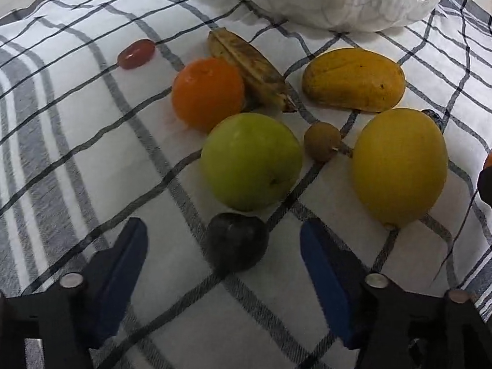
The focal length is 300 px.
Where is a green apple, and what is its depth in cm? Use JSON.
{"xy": [252, 157], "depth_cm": 12.8}
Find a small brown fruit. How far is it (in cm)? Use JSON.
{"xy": [322, 137], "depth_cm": 16.1}
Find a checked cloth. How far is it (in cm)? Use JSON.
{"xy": [40, 144], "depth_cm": 18.8}
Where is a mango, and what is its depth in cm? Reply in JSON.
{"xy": [357, 78], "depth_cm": 17.5}
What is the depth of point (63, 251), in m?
0.141
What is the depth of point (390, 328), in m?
0.053
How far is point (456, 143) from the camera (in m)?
0.176
